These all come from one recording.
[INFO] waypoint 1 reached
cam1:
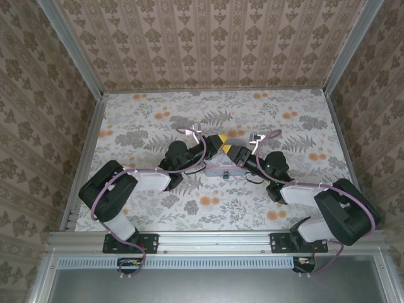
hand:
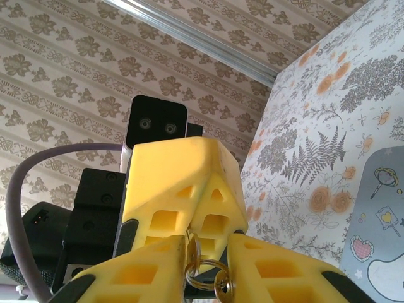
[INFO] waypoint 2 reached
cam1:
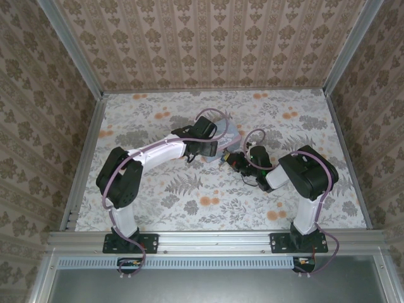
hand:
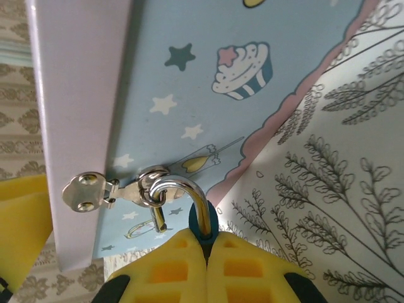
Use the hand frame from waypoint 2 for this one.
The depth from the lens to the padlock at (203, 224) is 3.6 inches.
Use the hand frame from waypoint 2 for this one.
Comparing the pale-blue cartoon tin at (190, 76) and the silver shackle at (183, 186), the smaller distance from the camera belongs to the pale-blue cartoon tin.
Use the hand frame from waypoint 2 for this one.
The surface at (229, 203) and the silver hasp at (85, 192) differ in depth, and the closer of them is the silver hasp at (85, 192).
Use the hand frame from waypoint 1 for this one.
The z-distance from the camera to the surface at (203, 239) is 4.0 inches.
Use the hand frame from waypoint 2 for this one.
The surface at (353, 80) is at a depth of 2.6 inches.
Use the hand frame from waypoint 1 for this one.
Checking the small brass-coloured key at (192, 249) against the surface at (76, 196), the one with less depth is the small brass-coloured key at (192, 249).
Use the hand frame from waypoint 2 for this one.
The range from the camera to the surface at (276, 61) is 2.7 inches.
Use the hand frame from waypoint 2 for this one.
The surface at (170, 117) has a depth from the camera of 2.9 inches.
